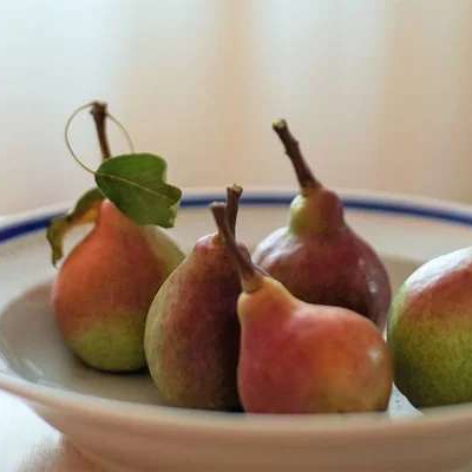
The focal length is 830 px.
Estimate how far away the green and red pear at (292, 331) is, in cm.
31.2
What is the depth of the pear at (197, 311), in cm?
35.9
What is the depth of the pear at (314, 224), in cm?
41.0
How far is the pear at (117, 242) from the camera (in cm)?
44.1
